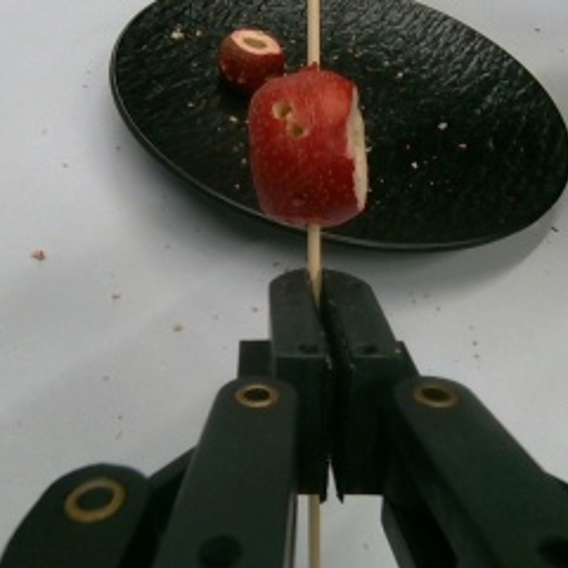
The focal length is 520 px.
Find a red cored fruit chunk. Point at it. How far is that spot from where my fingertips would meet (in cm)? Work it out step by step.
Where the fingertips would meet: at (307, 318), depth ≈ 11.4 cm
Red cored fruit chunk: at (306, 147), depth ≈ 7.9 cm
Ahead = object depth − fingertip depth = 7.9 − 11.4 = -3.5 cm
Right of the fingertips ≈ -0.3 cm
Down from the fingertips ≈ -2.8 cm
Total distance = √(ahead² + right² + down²) = √((-3.5)² + (-0.3)² + (-2.8)²) = 4.5 cm
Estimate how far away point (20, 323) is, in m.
0.162
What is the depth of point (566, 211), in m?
0.235
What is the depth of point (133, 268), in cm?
18.1
